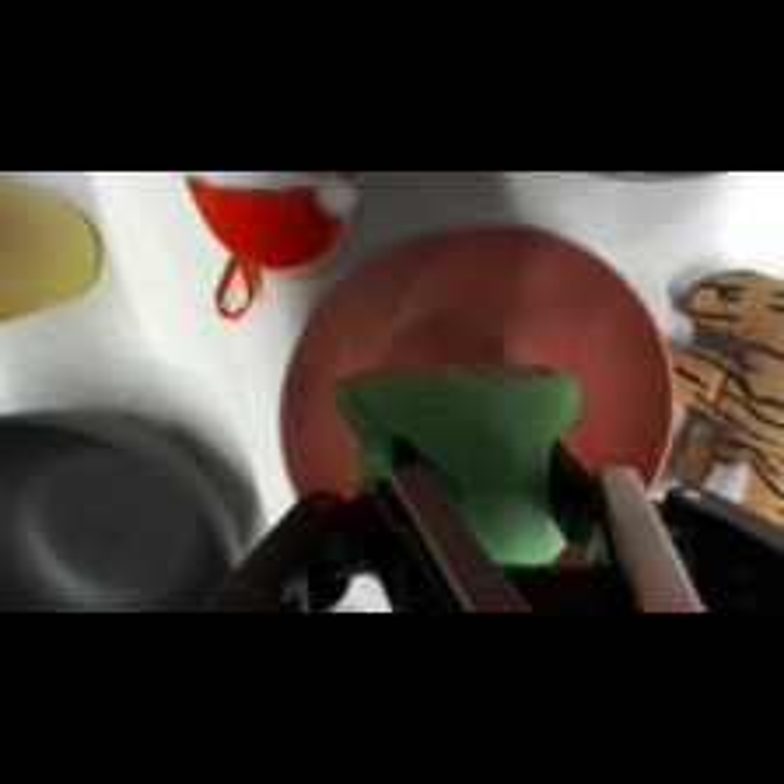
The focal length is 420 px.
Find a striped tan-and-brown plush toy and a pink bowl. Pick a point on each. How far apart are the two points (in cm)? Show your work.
Striped tan-and-brown plush toy: at (740, 390), depth ≈ 20.5 cm
Pink bowl: at (474, 295), depth ≈ 22.0 cm
Offset in the image plane ≈ 13.5 cm
Depth offset = 22.0 − 20.5 = 1.5 cm
Distance = √(offset in the image plane² + depth offset²) = √(13.5² + 1.5²) = 13.6 cm
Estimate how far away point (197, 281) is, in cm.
22.5
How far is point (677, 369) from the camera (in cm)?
22.3
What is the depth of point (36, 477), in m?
0.242
